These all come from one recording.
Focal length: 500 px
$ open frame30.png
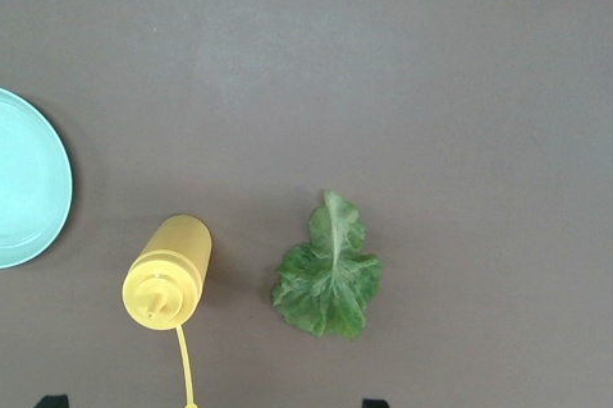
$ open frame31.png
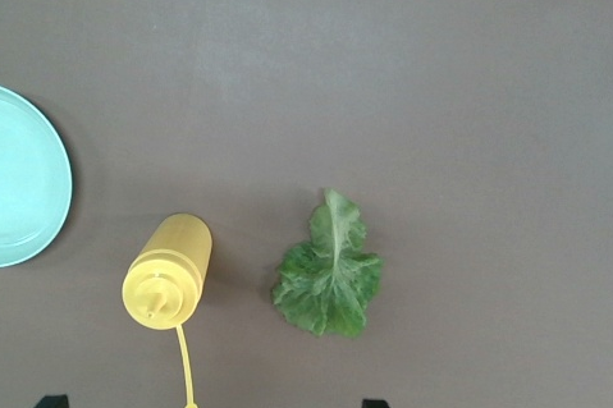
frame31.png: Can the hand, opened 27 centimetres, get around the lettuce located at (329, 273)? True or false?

True

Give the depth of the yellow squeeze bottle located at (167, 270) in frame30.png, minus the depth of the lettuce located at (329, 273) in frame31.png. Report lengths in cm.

-15.0 centimetres

